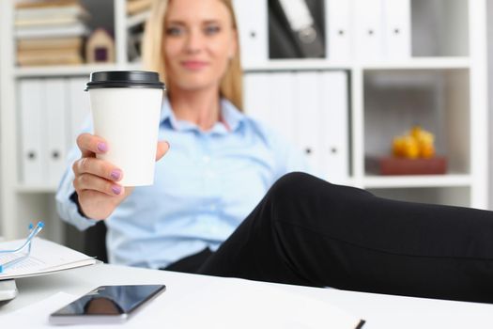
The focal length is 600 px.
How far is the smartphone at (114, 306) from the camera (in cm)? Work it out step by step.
Edges: (49, 322), (165, 286)
True size across the view ~ 13.3 cm
Size in the image = sqrt((165 - 49)**2 + (322 - 286)**2) = 121 px
Distance from the camera = focal length * true size / size in the image = 600 * 13.3 / 121 = 66.0 cm
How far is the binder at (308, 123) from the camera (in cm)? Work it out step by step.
Edges: (309, 72), (311, 173)
True size across the view ~ 36.6 cm
Size in the image = sqrt((311 - 309)**2 + (173 - 72)**2) = 101 px
Distance from the camera = focal length * true size / size in the image = 600 * 36.6 / 101 = 217.4 cm
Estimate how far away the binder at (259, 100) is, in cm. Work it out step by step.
Edges: (262, 72), (262, 122)
True size across the view ~ 17.9 cm
Size in the image = 122 - 72 = 50 px
Distance from the camera = focal length * true size / size in the image = 600 * 17.9 / 50 = 214.8 cm
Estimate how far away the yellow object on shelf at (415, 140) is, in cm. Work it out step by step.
Edges: (391, 142), (434, 142)
True size across the view ~ 15.9 cm
Size in the image = 434 - 391 = 43 px
Distance from the camera = focal length * true size / size in the image = 600 * 15.9 / 43 = 221.9 cm
